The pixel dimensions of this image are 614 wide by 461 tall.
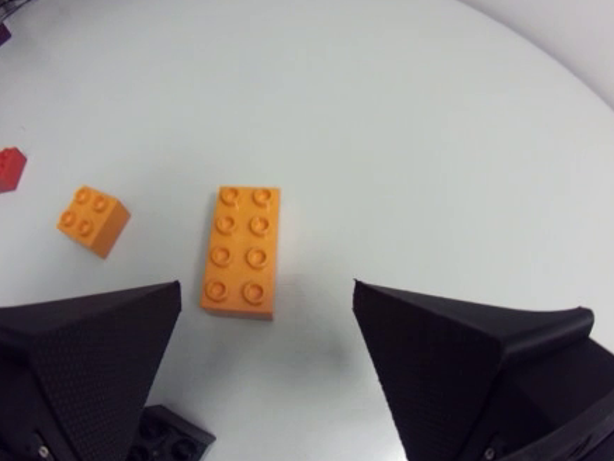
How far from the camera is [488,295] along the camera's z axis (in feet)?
0.516

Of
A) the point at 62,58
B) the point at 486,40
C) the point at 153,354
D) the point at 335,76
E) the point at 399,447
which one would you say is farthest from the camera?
the point at 486,40

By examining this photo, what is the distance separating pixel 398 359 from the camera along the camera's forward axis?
0.278 ft

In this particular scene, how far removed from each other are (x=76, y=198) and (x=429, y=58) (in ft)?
1.012

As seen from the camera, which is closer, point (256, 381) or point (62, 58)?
point (256, 381)

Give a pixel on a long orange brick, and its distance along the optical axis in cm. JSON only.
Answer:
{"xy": [242, 246], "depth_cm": 14.3}

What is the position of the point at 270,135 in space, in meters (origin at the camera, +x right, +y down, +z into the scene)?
(-0.023, -0.061, 0.199)

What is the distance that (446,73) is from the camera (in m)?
0.247

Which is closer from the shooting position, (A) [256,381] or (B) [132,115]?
(A) [256,381]

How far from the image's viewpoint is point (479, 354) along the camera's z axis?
0.052m

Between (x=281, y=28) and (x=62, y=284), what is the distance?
28.6 centimetres

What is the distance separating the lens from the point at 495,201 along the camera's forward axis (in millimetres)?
186

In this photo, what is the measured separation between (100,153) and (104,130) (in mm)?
25

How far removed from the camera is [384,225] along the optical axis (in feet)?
0.571

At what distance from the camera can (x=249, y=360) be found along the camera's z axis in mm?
138

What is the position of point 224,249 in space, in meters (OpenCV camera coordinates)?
(-0.037, 0.009, 0.141)

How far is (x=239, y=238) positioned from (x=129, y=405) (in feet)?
0.295

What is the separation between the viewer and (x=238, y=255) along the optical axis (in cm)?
14.1
